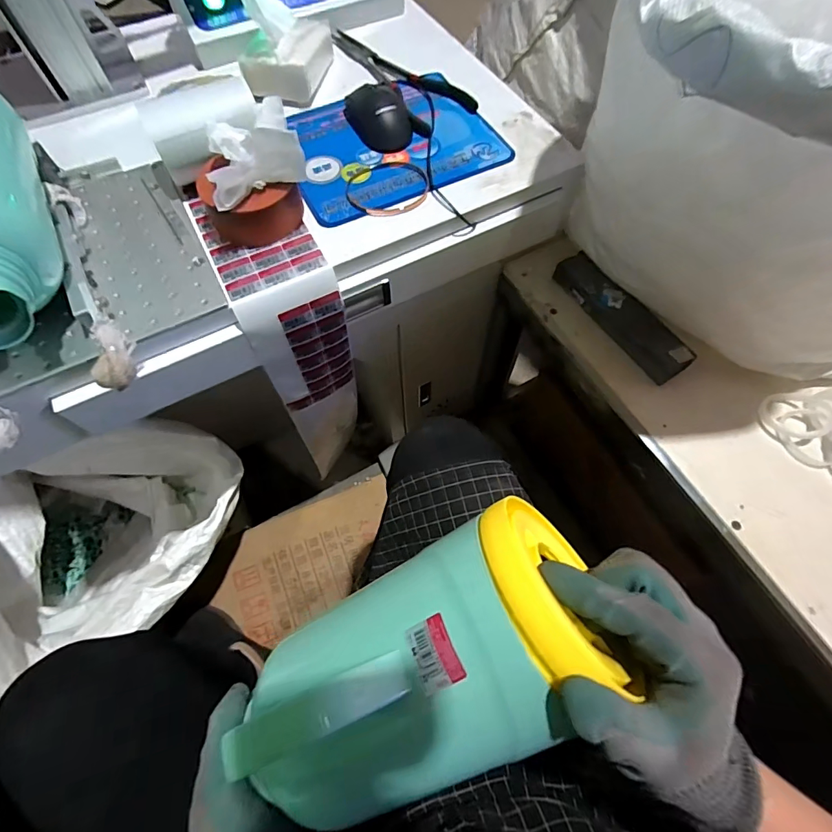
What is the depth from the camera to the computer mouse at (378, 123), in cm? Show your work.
Edges: (345, 118), (410, 118)
Physical size across the line of sight ≈ 8.1 cm
Size in pixels = 410 − 345 = 65 px
Focal length ≈ 440 px
Depth = focal length × physical size ÷ size in pixels = 440 × 8.1 ÷ 65 = 54.8 cm
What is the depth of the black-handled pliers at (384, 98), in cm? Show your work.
Edges: (331, 36), (478, 104)
Physical size across the line of sight ≈ 22.3 cm
Size in pixels = √((478 − 331)² + (104 − 36)²) = 162 px
Depth = focal length × physical size ÷ size in pixels = 440 × 22.3 ÷ 162 = 60.6 cm
